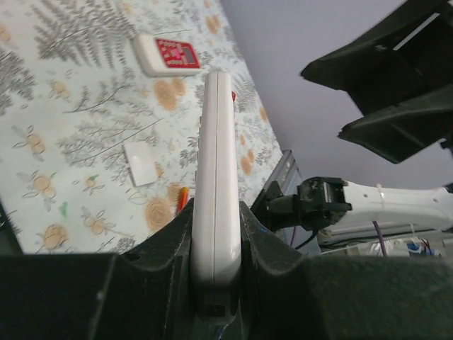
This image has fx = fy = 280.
Would a 34 millimetres slot accommodate the plain white oblong remote control located at x=216, y=226 widthwise?
[A] No [B] Yes
B
What's the camera's distance to the plain white oblong remote control located at x=216, y=226?
[A] 49 millimetres [B] 92 millimetres
B
